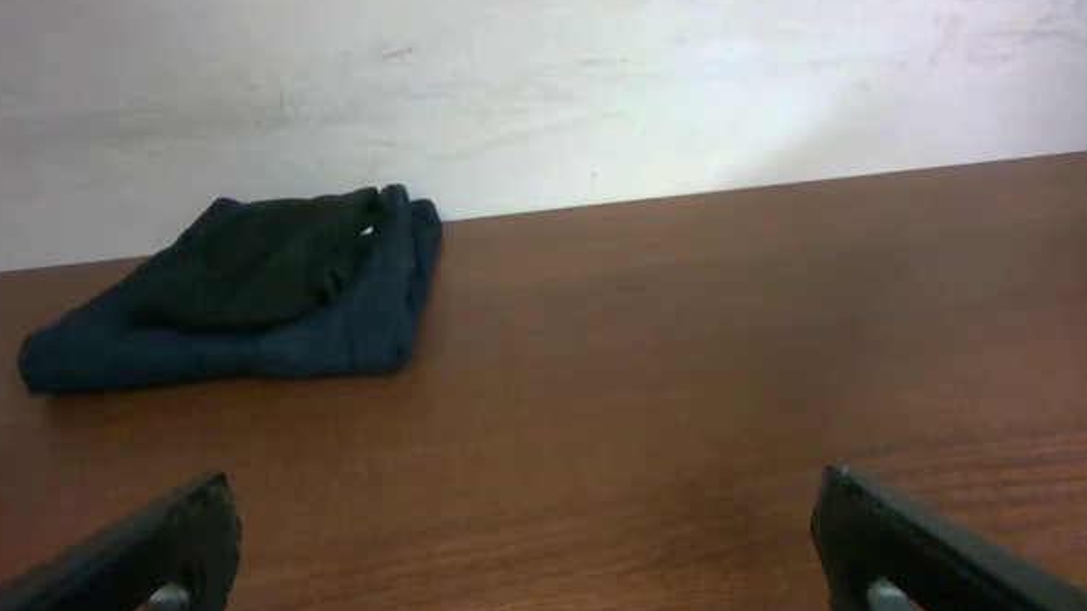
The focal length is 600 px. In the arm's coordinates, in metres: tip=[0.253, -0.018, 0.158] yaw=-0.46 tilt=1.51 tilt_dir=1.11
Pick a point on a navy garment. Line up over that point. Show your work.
Navy garment: at (96, 352)
Spot straight below the gripper: below the image
Error right in the image ≈ -0.300 m
Error up in the image ≈ 0.256 m
Image right, in the arm's axes = (cos(yaw), sin(yaw)) = (cos(-0.46), sin(-0.46)) = (0.896, -0.444)
Image up, in the arm's axes = (-sin(yaw), cos(yaw)) = (0.444, 0.896)
Move = error right · image right + error up · image up = -0.300 · (0.896, -0.444) + 0.256 · (0.444, 0.896) = (-0.155, 0.363) m
New position = tip + move = (0.253, -0.018) + (-0.155, 0.363) = (0.098, 0.345) m
Distance to move = √((-0.155)² + 0.363²) = 0.395 m
Lined up already (within 0.02 m)? 0.395 ≥ 0.02, so no
